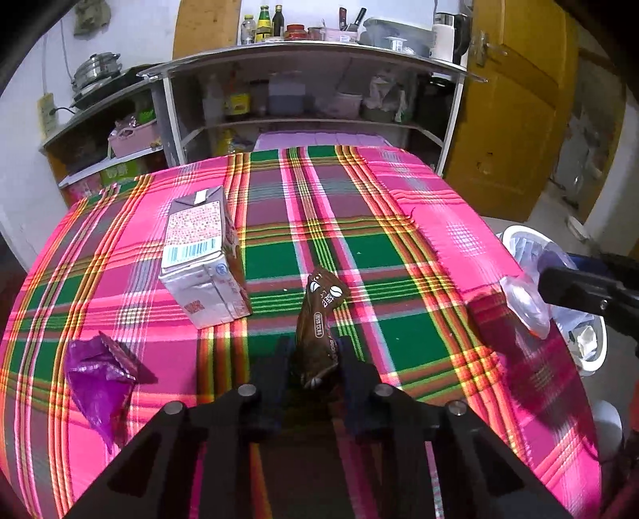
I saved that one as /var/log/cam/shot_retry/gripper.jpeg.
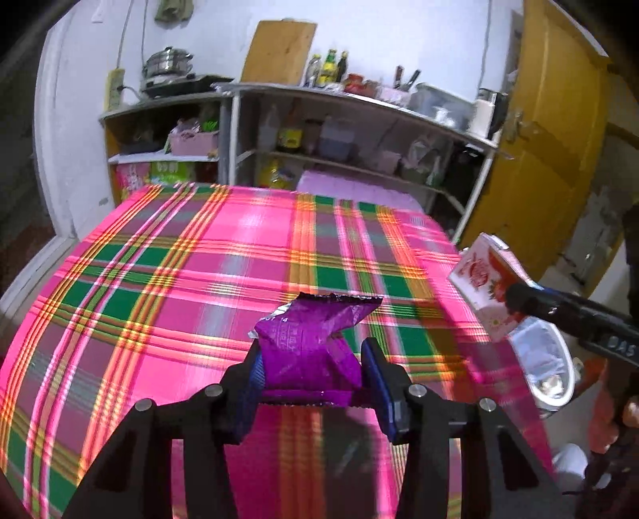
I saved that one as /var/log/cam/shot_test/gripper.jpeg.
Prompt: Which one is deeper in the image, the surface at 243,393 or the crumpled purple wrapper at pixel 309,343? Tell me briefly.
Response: The crumpled purple wrapper at pixel 309,343, I'd say.

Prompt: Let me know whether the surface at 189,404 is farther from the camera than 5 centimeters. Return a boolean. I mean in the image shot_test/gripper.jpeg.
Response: true

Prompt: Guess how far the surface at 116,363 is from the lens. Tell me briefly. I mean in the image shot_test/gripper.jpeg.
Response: Estimated at 14.1 centimeters.

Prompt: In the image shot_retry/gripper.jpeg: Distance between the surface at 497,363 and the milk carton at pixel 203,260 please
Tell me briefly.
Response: Estimated: 17.9 centimeters.

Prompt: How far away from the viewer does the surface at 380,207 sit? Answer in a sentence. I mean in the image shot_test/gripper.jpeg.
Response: The surface at 380,207 sits about 42.2 centimeters away.

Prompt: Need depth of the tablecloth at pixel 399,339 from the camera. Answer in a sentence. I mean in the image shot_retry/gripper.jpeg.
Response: The tablecloth at pixel 399,339 sits about 13.4 centimeters away.

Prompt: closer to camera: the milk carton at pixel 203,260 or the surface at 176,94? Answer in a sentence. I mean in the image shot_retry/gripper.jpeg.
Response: It's the milk carton at pixel 203,260.

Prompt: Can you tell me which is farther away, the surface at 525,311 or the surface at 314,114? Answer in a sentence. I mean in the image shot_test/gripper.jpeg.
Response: That would be the surface at 314,114.

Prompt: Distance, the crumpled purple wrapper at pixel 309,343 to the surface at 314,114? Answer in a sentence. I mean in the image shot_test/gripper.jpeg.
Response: It comes to 120.9 centimeters.

